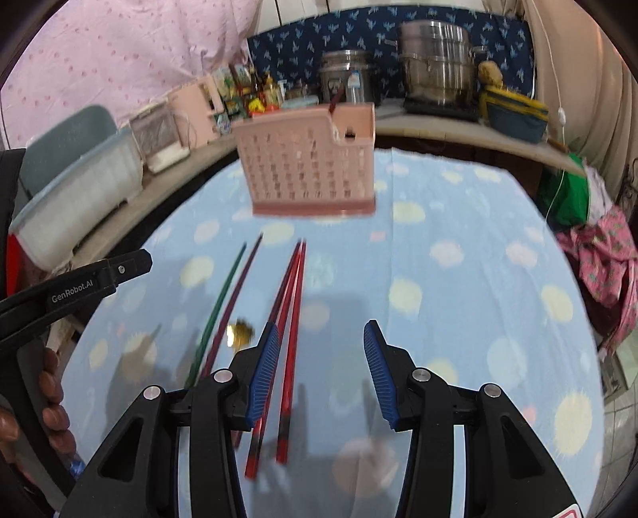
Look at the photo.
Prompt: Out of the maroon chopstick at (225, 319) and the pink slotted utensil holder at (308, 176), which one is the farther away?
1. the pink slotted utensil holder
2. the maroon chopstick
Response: 1

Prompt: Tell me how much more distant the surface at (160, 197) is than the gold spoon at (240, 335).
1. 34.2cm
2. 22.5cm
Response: 2

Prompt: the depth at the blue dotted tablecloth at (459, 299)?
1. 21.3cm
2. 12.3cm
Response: 1

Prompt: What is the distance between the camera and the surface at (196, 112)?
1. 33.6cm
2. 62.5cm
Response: 2

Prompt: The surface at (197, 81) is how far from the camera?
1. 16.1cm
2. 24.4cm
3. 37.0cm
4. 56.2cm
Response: 4

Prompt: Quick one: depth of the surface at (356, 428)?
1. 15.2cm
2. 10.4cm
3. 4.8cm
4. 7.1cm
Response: 1

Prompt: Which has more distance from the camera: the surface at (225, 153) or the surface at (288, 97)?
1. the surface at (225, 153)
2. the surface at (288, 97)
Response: 2

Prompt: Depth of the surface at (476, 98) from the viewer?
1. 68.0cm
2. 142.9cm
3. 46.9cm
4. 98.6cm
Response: 1

